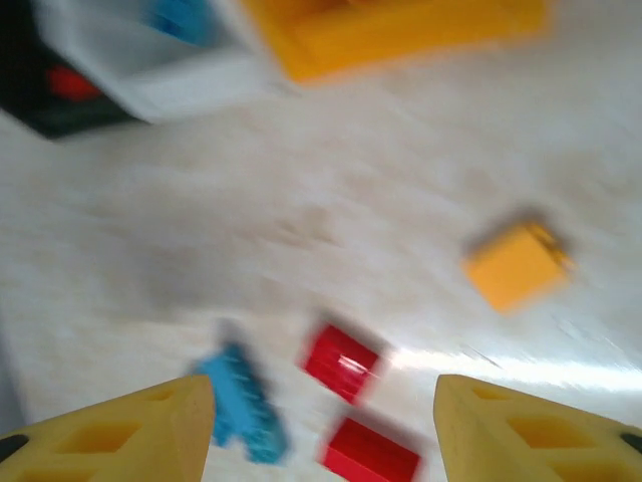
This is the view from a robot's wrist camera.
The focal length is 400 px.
A crop window starts centred on the image; to move it farther from the adjoining white plastic bin @ (162, 77), should it slide left or right?
right
If the camera turned away from the adjoining white plastic bin @ (162, 77) by mistake, from which edge of the view would the adjoining white plastic bin @ (162, 77) leave, right or left?
left
